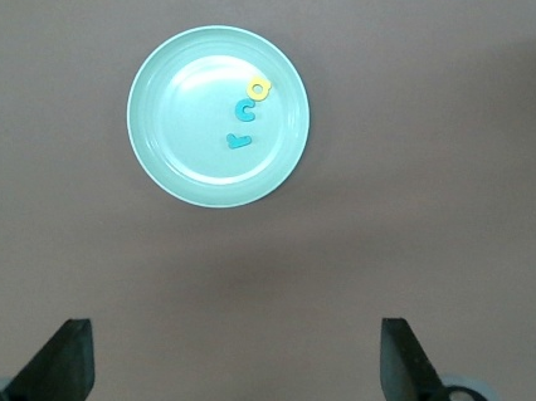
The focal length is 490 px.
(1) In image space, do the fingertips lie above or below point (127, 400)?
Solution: above
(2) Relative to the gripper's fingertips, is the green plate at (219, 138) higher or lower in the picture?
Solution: higher
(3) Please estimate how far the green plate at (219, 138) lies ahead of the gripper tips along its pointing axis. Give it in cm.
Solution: 39.1
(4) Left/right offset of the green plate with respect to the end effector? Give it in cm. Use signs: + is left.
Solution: 4.6
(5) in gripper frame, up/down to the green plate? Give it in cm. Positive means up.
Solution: 3.5
